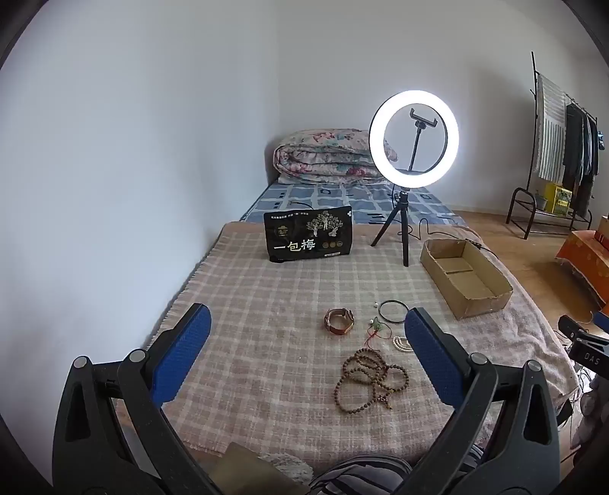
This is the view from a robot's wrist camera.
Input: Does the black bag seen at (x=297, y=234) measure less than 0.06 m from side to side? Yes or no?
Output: no
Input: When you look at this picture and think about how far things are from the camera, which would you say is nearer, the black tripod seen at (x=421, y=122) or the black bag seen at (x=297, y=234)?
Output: the black tripod
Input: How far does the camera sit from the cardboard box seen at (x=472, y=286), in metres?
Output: approximately 0.501 m
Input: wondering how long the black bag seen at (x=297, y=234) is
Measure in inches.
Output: approximately 9.4 in
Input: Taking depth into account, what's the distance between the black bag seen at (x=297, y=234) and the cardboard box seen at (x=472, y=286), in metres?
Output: approximately 0.505 m
